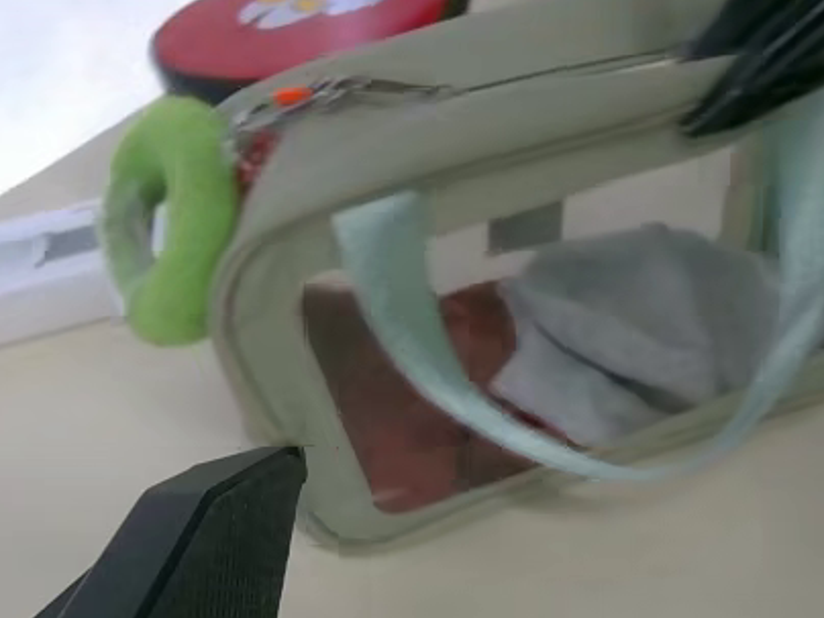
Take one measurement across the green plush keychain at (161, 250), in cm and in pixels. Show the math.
True size ≈ 7.1 cm
Endpoints: (143, 337), (193, 101)
Apparent size = √((193 − 143)² + (337 − 101)²) = 241 px
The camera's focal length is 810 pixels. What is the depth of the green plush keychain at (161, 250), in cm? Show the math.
Distance = focal length × true size ÷ apparent size = 810 × 7.1 ÷ 241 = 23.9 cm
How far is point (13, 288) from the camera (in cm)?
41.5
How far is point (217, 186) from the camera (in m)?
0.229
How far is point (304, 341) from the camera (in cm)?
24.3
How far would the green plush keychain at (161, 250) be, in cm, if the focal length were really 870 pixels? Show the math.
Distance = focal length × true size ÷ apparent size = 870 × 7.1 ÷ 241 = 25.6 cm
